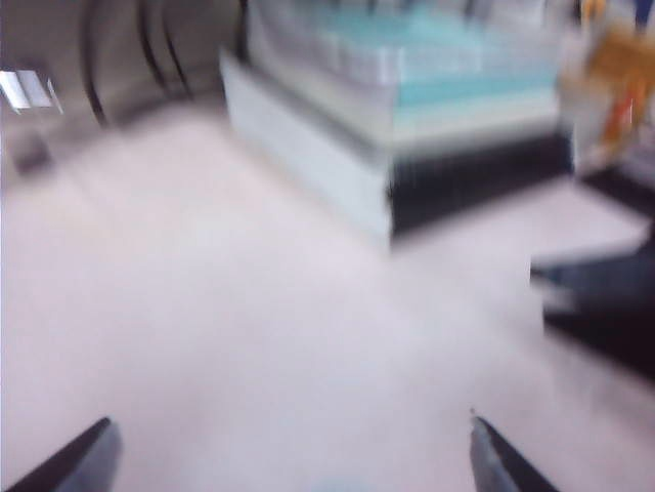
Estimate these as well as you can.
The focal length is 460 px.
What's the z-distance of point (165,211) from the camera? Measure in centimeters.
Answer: 30.3 centimeters.
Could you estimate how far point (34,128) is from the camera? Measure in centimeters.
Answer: 33.0 centimeters.
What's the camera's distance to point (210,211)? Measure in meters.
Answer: 0.313 meters.
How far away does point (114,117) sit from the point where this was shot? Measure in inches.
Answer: 14.8 inches.
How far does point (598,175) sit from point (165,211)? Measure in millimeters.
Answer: 441 millimeters.
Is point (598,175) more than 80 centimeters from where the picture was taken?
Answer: No.
